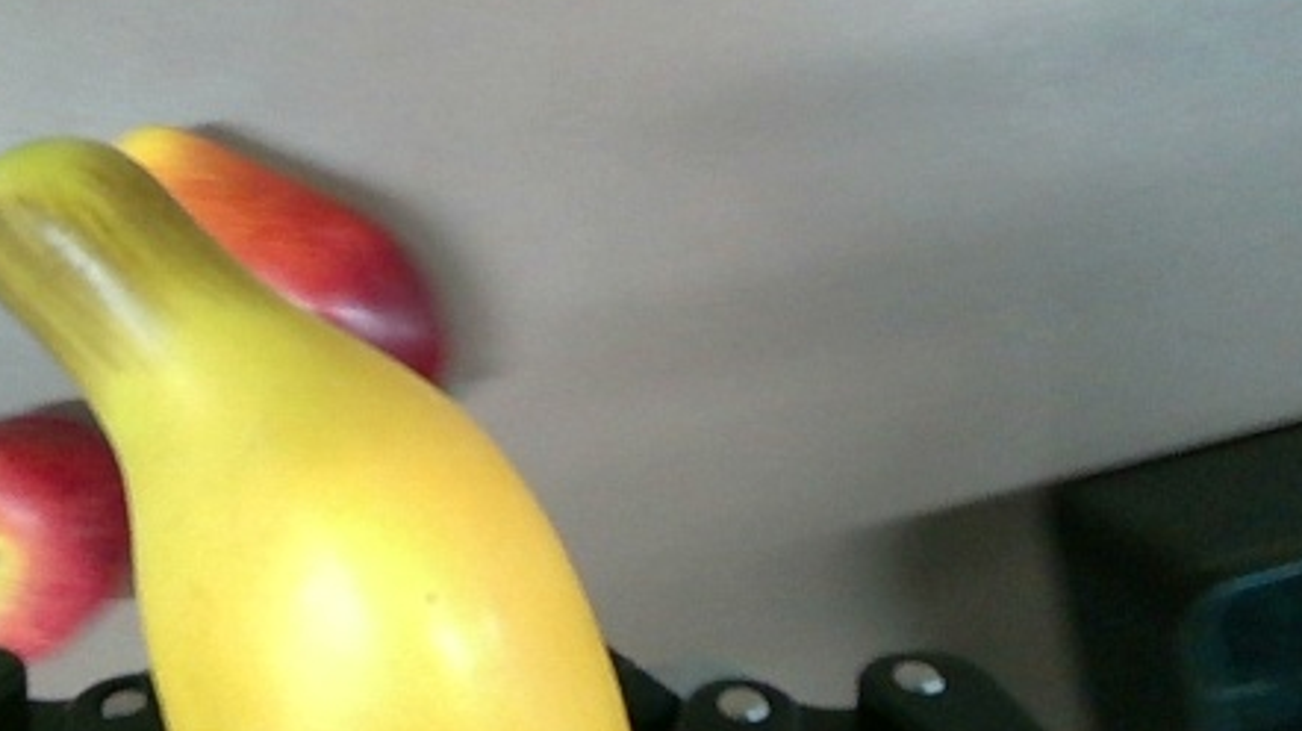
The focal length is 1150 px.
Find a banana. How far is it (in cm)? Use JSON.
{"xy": [390, 700], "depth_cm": 9.7}
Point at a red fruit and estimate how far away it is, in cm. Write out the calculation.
Location: (325, 254)
Endpoints: (119, 139), (437, 319)
Span in the image = √((437 - 119)² + (319 - 139)²) = 365 px
Physical span ≈ 10.8 cm
Depth = focal length · physical span / span in the image = 1150 · 10.8 / 365 = 34.0 cm
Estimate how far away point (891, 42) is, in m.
0.377
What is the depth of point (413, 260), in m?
0.375
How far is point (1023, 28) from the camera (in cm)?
37.8
